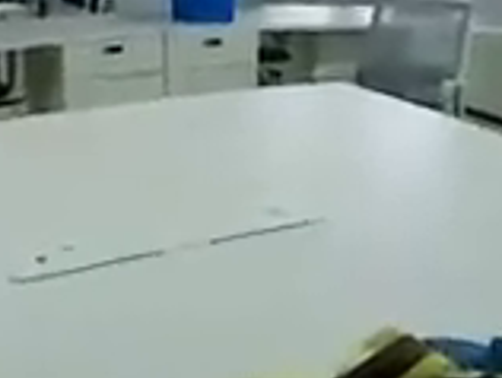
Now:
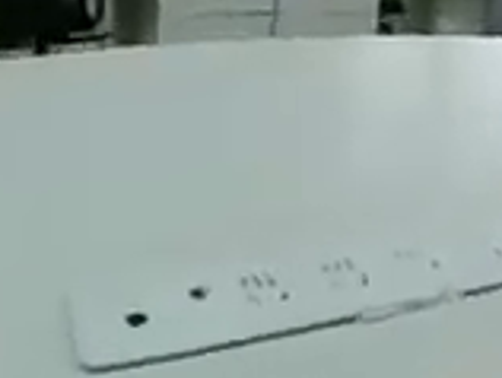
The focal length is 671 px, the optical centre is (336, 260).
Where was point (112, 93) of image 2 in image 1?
[25, 150]
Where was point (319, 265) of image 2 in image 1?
[141, 235]
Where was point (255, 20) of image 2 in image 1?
[149, 80]
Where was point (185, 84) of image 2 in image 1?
[75, 141]
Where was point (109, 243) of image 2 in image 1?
[27, 233]
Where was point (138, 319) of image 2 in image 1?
[42, 263]
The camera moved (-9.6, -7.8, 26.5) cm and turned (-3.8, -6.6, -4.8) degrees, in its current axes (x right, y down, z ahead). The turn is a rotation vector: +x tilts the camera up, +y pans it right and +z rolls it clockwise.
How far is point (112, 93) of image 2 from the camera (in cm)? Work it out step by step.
In image 1: (25, 150)
Lens distortion: too large to triangulate
Estimated depth ≈ 60.3 cm
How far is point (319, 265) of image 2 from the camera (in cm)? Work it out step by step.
In image 1: (141, 235)
Lens distortion: too large to triangulate
Estimated depth ≈ 34.7 cm
